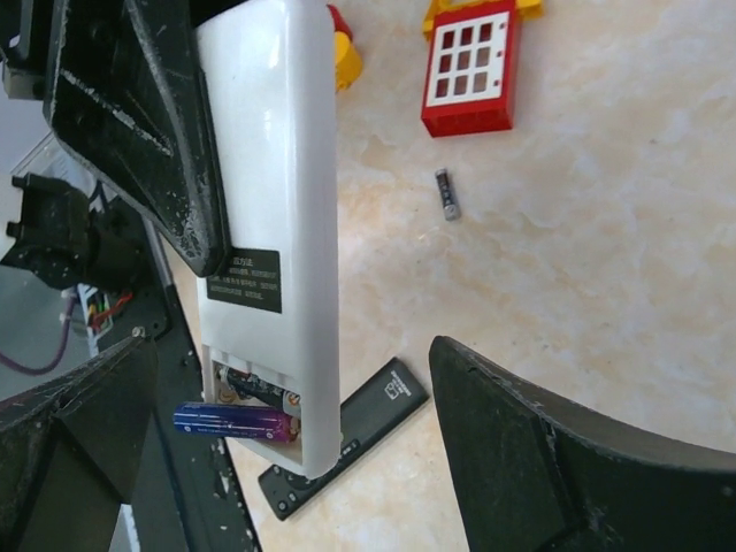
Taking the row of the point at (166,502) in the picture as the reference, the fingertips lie above it.
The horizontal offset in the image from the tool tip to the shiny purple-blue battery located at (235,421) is 17 mm left.
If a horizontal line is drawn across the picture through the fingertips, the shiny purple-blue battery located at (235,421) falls below it.
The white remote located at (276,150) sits 58 mm from the gripper's fingertips.
